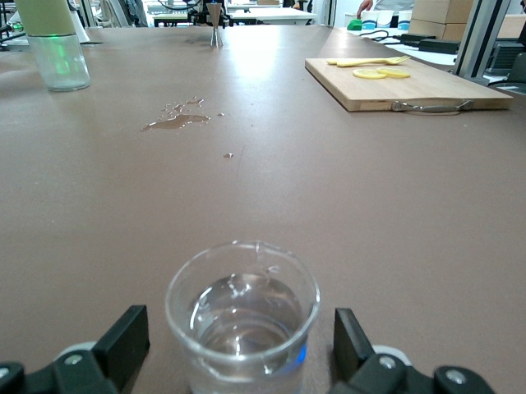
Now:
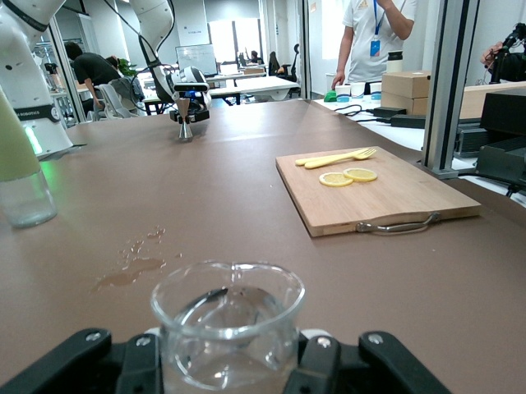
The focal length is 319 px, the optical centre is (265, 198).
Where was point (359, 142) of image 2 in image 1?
[388, 56]
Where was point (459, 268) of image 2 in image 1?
[489, 137]
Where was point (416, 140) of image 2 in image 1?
[445, 59]
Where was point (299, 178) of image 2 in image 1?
[332, 72]
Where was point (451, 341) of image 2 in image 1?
[482, 174]
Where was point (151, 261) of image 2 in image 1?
[195, 116]
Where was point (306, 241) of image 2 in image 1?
[343, 114]
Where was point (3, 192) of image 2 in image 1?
[41, 49]
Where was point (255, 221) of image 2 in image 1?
[291, 99]
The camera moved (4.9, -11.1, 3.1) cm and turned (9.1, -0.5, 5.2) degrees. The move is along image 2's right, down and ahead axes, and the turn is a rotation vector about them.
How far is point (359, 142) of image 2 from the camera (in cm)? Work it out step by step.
Same point in image 1: (388, 56)
Lens distortion: small
With the camera's turn undone = (388, 56) rotated by (-9.1, 0.5, -5.2) degrees = (374, 103)
Parallax in y = 103 - 142 = -39 px
Pixels from centre = 103 - 198 = -95 px
Depth = (focal length × move down - pixels from centre × move ahead) / parallax = (319 × (-11.1) - (-95) × 3.1) / (-39) = (-3540.9 - (-294.5)) / (-39) = -3246.4 / (-39) = 83.2 cm
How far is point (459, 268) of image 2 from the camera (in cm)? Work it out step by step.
Same point in image 1: (489, 137)
Lens distortion: small
With the camera's turn undone = (489, 137) rotated by (-9.1, 0.5, -5.2) degrees = (484, 168)
Parallax in y = 168 - 268 = -100 px
Pixels from centre = 168 - 198 = -30 px
Depth = (focal length × move down - pixels from centre × move ahead) / parallax = (319 × (-11.1) - (-30) × 3.1) / (-100) = (-3540.9 - (-93)) / (-100) = -3447.9 / (-100) = 34.5 cm
